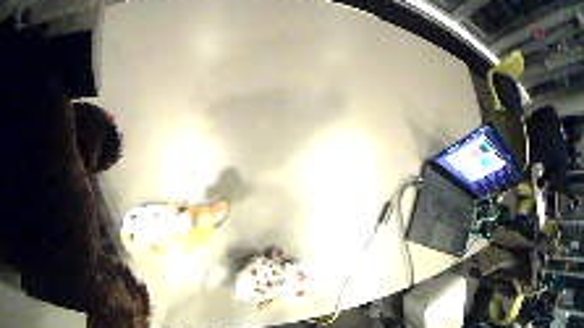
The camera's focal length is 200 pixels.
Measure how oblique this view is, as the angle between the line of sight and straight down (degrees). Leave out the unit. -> 16
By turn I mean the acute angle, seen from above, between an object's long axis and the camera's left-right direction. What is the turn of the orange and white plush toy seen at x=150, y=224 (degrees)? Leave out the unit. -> 2
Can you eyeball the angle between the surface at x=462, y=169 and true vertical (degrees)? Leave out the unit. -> 20
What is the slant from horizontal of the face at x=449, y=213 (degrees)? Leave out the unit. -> 1
